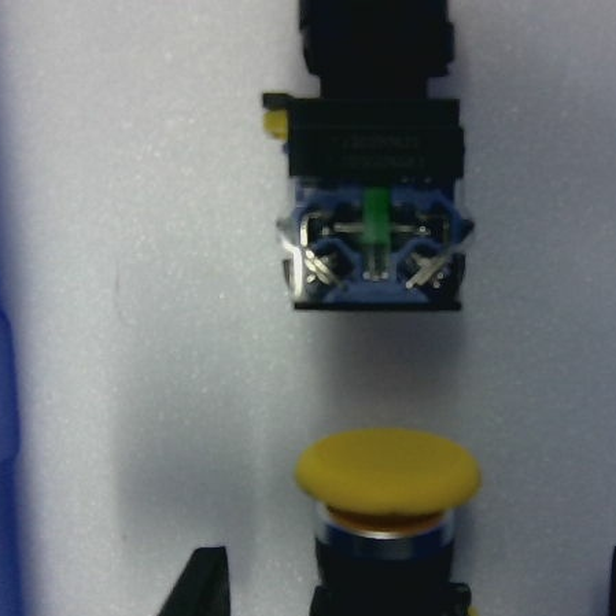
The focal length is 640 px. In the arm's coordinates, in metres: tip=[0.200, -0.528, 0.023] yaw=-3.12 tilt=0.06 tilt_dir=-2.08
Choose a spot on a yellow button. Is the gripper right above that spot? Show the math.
Yellow button: pixel (383, 472)
Going straight down, the gripper lands at: (426, 559)
Error right in the image ≈ -0.011 m
Error up in the image ≈ 0.030 m
Image right, in the arm's axes = (cos(yaw), sin(yaw)) = (cos(-3.12), sin(-3.12)) = (-1.000, -0.022)
Image up, in the arm's axes = (-sin(yaw), cos(yaw)) = (0.022, -1.000)
Move = error right × image right + error up × image up = -0.011 × (-1.000, -0.022) + 0.030 × (0.022, -1.000) = (0.012, -0.030) m
Goal = tip + move = (0.200, -0.528) + (0.012, -0.030) = (0.212, -0.558) m
Distance to move = √(0.012² + (-0.030)²) = 0.032 m
Lined up (within 0.02 m)? 0.032 ≥ 0.02, so no
